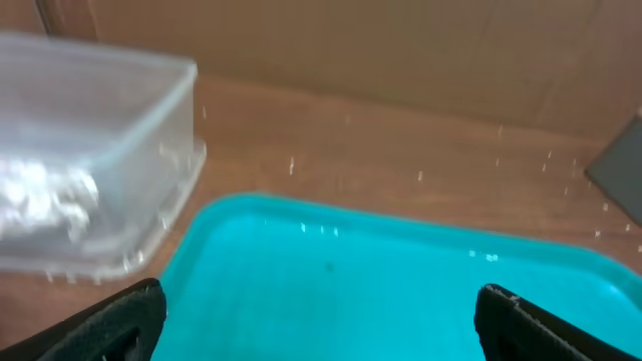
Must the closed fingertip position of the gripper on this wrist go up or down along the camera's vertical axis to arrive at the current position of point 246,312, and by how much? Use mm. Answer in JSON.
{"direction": "down", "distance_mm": 60}

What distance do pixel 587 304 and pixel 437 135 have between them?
29.3 cm

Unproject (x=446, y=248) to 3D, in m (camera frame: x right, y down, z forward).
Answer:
(0.120, 0.064, 0.314)

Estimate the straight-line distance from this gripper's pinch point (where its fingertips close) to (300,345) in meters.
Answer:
0.146

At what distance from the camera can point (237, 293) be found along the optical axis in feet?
0.800

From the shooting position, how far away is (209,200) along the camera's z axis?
1.067 feet

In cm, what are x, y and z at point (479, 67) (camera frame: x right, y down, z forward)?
(26.9, -19.5, 55.3)

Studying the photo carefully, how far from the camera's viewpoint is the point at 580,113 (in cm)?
57.4

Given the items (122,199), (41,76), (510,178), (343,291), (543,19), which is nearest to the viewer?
(122,199)

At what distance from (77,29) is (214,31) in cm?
27.1

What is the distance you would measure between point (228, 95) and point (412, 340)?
1.449ft

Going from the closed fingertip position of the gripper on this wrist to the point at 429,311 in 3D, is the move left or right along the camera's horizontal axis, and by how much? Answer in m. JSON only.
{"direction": "right", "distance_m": 0.085}

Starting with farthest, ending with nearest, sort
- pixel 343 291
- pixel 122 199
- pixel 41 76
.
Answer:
pixel 41 76 → pixel 343 291 → pixel 122 199

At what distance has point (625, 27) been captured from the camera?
49.3cm

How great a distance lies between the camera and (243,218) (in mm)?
306

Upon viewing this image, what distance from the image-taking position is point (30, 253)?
0.794 feet

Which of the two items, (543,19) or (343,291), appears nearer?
(343,291)

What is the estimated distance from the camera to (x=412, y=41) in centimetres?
54.2

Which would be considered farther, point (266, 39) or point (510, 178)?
point (266, 39)

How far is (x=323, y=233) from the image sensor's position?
30.6cm

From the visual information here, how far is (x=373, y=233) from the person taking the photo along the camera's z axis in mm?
314

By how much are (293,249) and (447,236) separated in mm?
150

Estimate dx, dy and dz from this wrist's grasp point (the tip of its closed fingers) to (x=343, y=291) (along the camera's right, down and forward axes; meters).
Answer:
(0.018, 0.053, 0.163)

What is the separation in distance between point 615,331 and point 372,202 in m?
0.230

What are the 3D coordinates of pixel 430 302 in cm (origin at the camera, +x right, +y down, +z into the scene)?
(8.7, 9.7, 26.1)

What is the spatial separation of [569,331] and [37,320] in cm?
28.4
